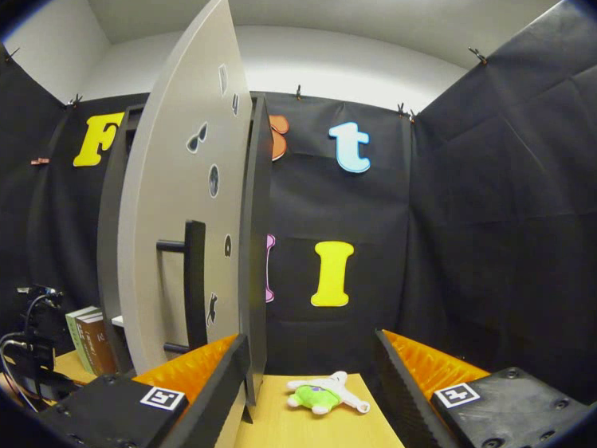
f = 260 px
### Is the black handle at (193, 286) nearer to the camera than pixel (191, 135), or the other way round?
the black handle at (193, 286)

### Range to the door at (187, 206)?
about 24.3 cm

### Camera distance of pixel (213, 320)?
about 31.5 cm

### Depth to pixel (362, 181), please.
about 108.9 cm

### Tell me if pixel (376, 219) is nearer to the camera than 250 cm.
yes

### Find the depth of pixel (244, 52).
about 129.2 cm

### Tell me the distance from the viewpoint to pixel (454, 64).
about 176.1 cm

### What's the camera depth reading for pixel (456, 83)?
about 77.2 cm

